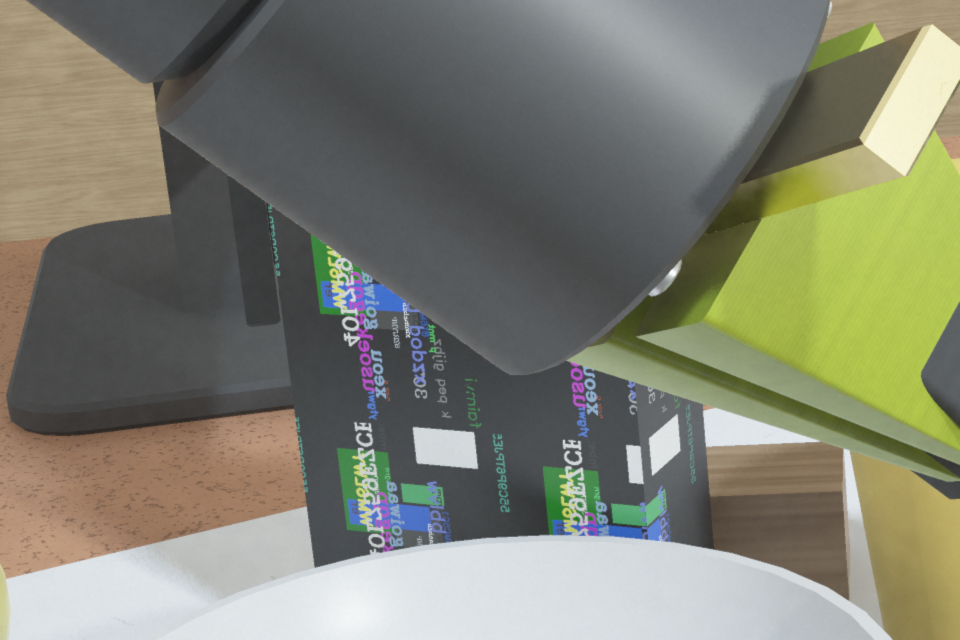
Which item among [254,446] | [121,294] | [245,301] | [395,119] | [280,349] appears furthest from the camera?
[121,294]

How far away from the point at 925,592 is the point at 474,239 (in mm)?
271

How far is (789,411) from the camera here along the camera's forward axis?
0.939ft

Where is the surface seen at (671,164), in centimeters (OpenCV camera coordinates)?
(1.9, -1.5, 25.0)

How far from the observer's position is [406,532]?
0.56m

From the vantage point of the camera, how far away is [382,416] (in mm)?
557

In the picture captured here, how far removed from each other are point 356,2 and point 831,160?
4.7 cm

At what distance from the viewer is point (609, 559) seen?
52.9 centimetres

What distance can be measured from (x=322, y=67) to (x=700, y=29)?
0.123ft

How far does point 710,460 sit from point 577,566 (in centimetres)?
8.8

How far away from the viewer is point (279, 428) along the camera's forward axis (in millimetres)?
752

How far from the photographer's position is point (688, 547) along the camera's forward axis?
522mm

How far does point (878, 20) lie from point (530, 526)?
2351mm

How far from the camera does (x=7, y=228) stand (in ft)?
9.60

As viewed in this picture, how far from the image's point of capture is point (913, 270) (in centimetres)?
27.3

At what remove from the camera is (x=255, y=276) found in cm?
59.5

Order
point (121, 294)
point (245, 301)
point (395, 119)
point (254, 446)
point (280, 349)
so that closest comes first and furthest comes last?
1. point (395, 119)
2. point (245, 301)
3. point (254, 446)
4. point (280, 349)
5. point (121, 294)

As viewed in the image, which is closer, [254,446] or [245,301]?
[245,301]

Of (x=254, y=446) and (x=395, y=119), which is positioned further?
(x=254, y=446)

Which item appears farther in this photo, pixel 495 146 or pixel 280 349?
pixel 280 349

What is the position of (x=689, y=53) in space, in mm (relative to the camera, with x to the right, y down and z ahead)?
(21, -26, 250)

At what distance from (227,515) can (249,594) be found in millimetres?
169

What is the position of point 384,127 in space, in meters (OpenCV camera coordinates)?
(-0.009, -0.019, 0.249)
